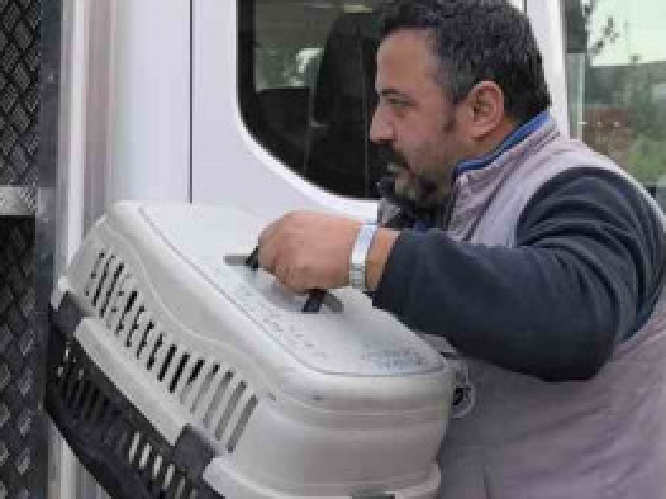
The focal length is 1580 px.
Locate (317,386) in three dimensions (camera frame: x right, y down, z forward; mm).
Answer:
(-19, 166, 1936)

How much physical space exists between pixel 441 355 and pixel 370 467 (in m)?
0.22

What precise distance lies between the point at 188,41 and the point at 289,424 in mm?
883

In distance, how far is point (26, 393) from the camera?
2.52m

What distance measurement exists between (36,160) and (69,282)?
28 centimetres

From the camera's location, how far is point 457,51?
226 centimetres

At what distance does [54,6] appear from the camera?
2420mm

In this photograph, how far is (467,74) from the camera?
7.40 feet

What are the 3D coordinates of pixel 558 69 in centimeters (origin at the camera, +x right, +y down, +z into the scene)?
(45, -36, 336)

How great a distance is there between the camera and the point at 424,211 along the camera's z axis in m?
2.41

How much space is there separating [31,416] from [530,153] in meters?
0.87

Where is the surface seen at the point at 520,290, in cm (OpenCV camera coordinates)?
(22, 5, 199)

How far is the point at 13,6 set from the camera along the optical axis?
99.8 inches

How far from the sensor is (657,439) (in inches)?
90.2

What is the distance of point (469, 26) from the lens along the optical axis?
227 cm

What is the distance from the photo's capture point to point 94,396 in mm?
2167

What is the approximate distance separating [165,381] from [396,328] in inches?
12.9

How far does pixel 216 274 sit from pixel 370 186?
0.99 m
